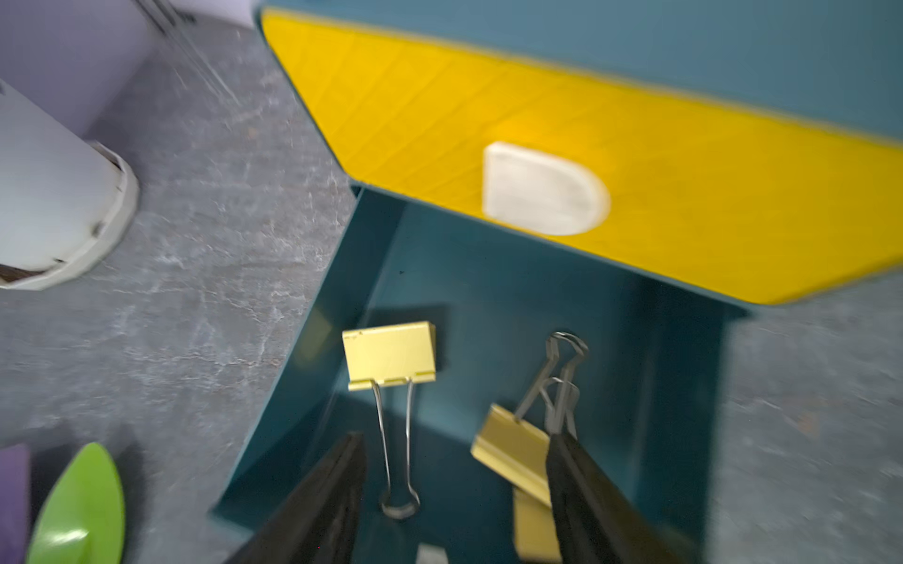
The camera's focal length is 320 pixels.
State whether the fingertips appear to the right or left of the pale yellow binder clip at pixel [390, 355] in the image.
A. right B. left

A

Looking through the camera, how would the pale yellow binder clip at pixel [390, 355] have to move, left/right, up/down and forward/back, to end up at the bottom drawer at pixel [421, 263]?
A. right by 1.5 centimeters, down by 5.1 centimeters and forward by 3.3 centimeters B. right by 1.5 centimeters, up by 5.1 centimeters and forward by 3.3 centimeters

B

